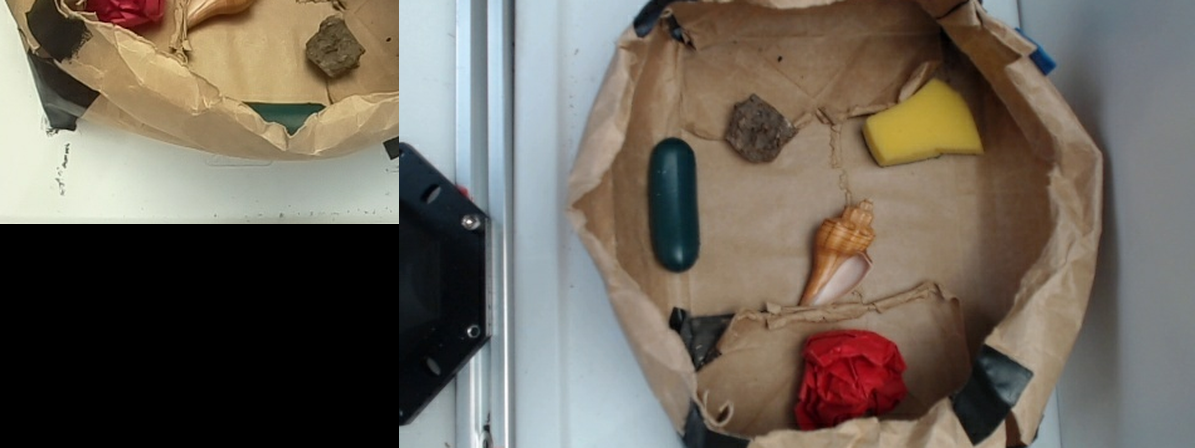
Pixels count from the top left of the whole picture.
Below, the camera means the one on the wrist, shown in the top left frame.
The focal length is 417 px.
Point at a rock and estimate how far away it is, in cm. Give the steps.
Location: (334, 47)
Edge pixels: (318, 32), (354, 68)
Apparent size = √((354 − 318)² + (68 − 32)²) = 51 px
Physical size ≈ 3.5 cm
Depth = focal length × physical size ÷ apparent size = 417 × 3.5 ÷ 51 = 28.6 cm
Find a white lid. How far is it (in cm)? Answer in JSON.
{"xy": [227, 209], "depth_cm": 29.0}
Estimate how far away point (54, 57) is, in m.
0.186
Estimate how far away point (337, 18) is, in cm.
26.8
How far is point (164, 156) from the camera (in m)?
0.295
